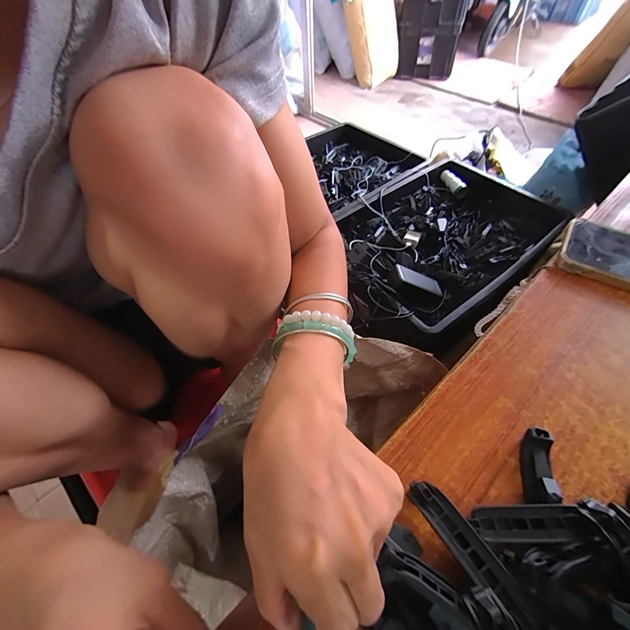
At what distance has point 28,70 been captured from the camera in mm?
112

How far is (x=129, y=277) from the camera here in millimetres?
184

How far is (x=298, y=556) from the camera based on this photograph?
119 millimetres

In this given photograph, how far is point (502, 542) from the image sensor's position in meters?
0.176

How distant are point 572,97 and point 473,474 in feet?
8.610

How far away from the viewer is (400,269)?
26.40 inches

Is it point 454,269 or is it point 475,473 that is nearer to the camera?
point 475,473

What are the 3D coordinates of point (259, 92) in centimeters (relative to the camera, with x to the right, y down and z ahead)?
(-3.3, -13.3, 18.3)

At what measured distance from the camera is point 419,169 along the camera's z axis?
0.957 meters

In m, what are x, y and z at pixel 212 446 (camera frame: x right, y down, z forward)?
(-0.108, 0.139, 0.322)

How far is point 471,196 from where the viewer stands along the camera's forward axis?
0.945 m

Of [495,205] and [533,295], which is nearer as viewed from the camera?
[533,295]

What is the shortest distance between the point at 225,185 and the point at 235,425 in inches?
8.29

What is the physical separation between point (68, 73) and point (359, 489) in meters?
0.219

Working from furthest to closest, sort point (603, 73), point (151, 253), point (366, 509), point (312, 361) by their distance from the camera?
1. point (603, 73)
2. point (312, 361)
3. point (151, 253)
4. point (366, 509)

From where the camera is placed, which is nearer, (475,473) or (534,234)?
(475,473)

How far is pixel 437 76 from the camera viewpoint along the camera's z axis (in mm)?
2174

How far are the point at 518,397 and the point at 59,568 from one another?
29.4 cm

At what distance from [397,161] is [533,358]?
984 millimetres

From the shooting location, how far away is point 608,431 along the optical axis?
22.3 centimetres

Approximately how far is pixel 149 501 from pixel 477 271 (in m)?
0.806

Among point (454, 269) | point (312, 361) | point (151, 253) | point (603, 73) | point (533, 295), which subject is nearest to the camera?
point (151, 253)

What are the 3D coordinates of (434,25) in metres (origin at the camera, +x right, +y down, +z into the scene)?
(0.787, -1.901, 2.008)
